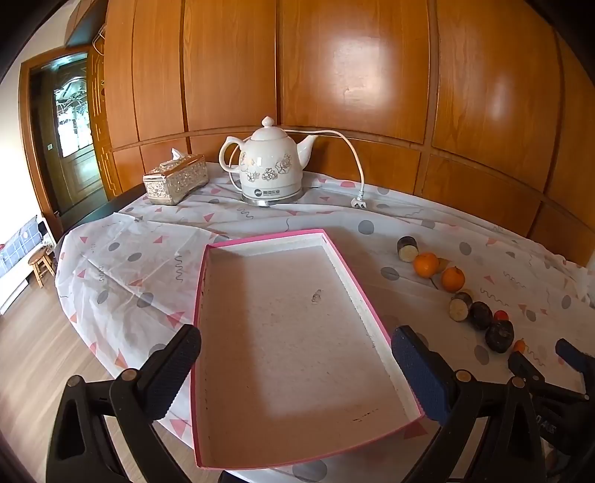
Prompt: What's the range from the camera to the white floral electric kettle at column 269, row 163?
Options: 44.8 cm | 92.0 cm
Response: 44.8 cm

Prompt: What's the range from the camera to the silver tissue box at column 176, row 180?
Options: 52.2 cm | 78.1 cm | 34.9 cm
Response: 52.2 cm

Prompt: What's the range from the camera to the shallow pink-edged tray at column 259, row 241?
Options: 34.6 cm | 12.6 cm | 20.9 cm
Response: 34.6 cm

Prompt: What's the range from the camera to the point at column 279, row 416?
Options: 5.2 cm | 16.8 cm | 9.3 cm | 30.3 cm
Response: 16.8 cm

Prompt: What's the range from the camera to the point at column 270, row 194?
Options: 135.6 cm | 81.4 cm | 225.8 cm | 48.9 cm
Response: 48.9 cm

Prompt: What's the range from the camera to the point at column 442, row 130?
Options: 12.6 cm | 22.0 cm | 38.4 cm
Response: 38.4 cm

